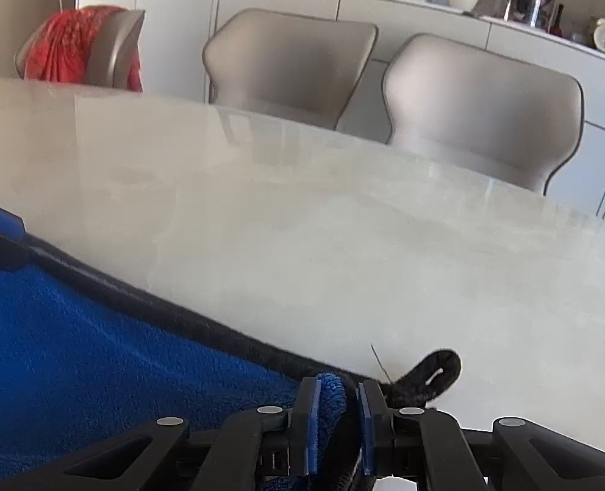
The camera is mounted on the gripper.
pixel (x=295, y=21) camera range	108.1 cm.
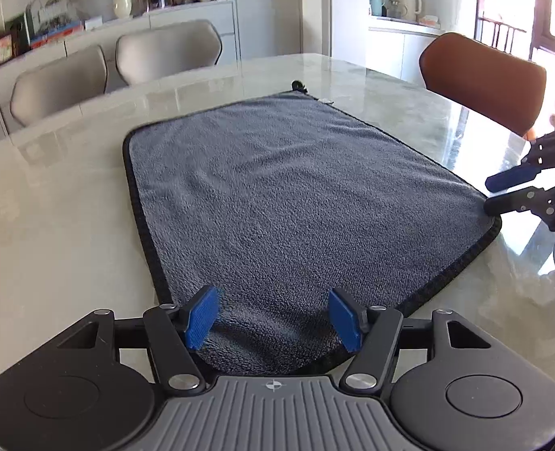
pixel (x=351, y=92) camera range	48.3 cm.
